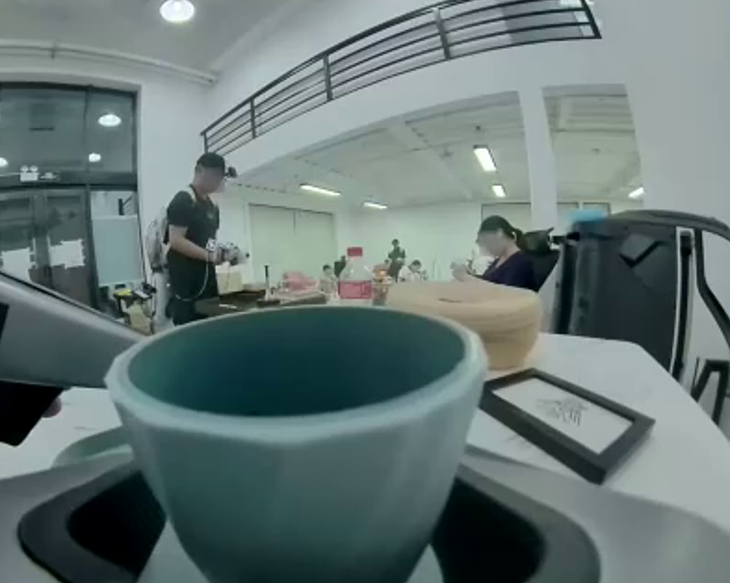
measured depth of the spot at pixel column 413, row 173 (m) = 5.09
z offset the spot at pixel column 238, row 296 from the spot at pixel column 517, row 379 (m) = 1.39
farther from viewpoint the spot at pixel column 378, row 84 vs the spot at pixel column 106, row 143 = spot at pixel column 106, row 143
